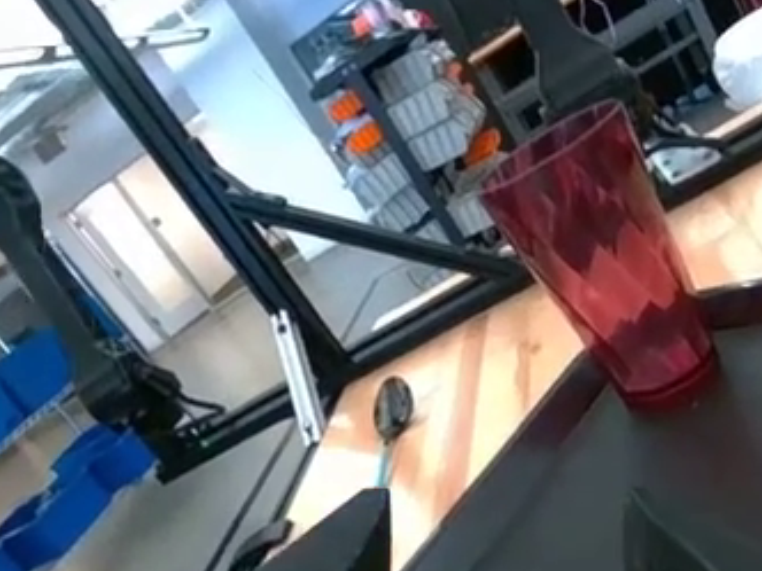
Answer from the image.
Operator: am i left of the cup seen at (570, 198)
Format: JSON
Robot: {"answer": true}
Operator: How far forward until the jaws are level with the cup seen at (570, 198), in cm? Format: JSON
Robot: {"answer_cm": 29.7}
